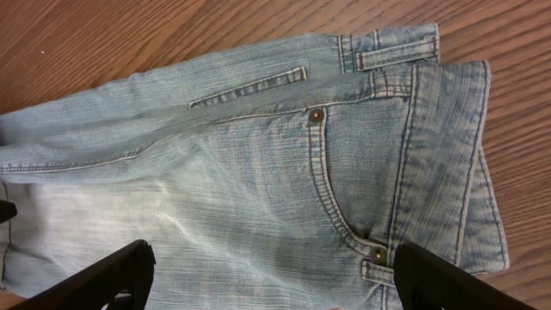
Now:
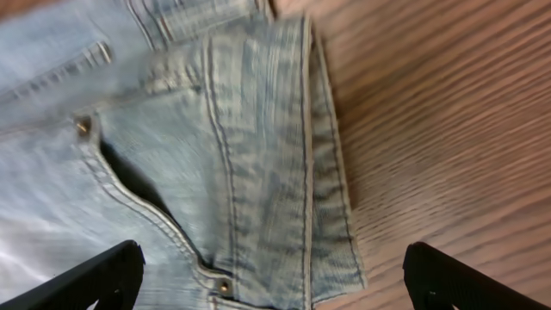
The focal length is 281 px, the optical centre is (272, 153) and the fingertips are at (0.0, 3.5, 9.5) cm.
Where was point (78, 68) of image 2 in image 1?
[278, 83]
